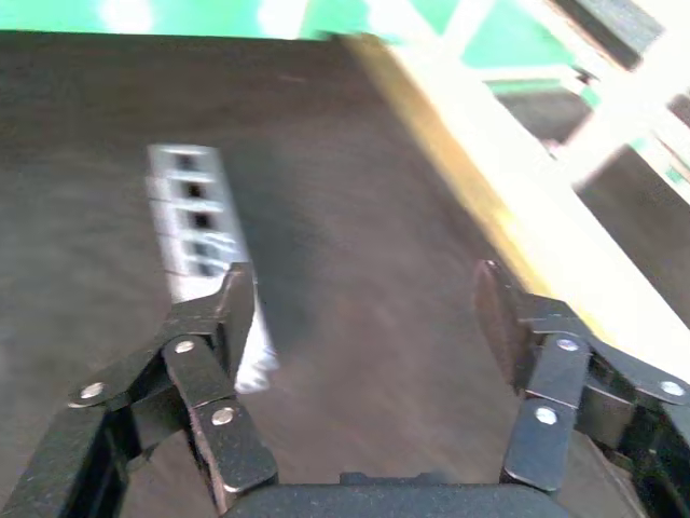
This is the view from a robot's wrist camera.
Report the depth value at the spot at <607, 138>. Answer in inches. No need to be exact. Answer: around 23 inches
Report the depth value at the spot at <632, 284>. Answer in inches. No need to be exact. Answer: around 17 inches
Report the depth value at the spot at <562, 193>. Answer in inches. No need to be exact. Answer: around 18 inches
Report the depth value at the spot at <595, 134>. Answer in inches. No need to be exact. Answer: around 23 inches
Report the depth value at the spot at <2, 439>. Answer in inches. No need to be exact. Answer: around 9 inches
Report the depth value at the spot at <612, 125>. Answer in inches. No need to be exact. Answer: around 22 inches
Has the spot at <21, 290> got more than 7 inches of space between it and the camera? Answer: yes
